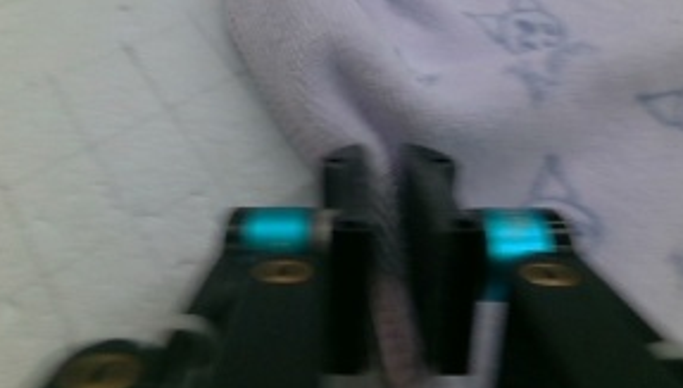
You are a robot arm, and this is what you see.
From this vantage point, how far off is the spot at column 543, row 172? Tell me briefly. About 4.6 inches.
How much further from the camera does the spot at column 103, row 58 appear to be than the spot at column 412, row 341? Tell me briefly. Estimated 1.7 inches.
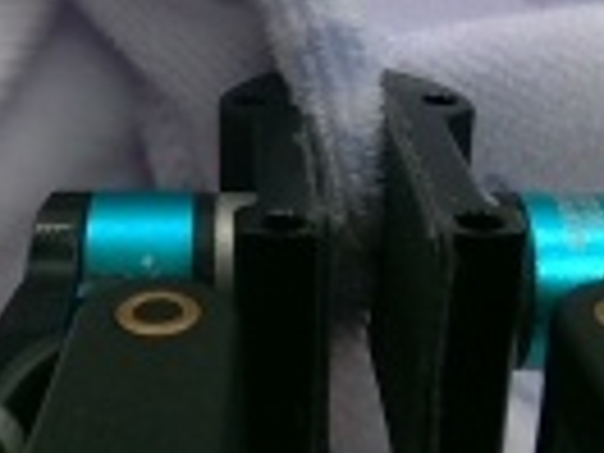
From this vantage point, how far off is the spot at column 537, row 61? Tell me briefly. About 4.5 inches.
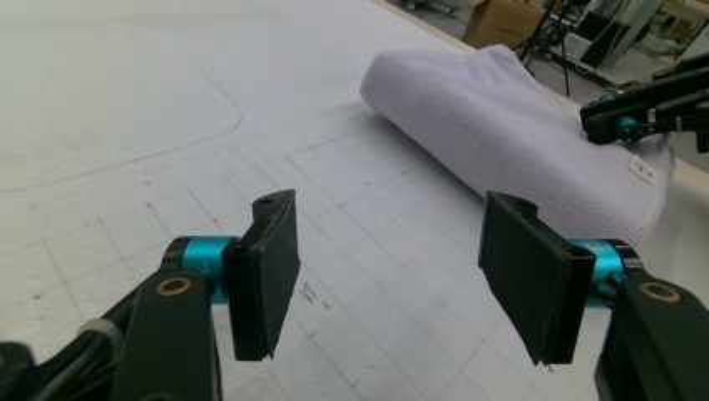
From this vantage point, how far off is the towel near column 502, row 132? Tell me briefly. About 8.5 inches.
